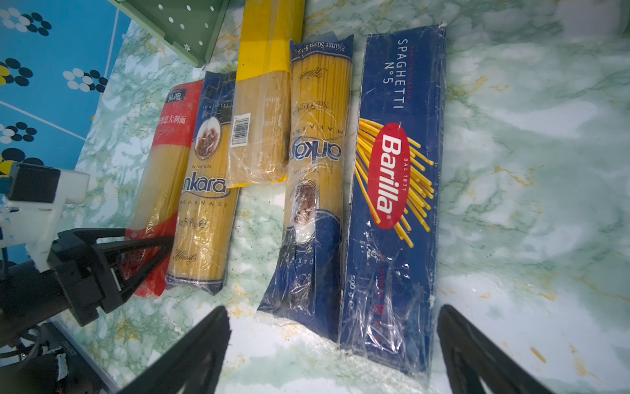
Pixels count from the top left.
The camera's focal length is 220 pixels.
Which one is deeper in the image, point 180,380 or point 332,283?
point 332,283
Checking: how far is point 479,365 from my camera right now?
6.6 cm
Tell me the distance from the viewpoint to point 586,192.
16.1 cm
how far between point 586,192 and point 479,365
17.7 cm
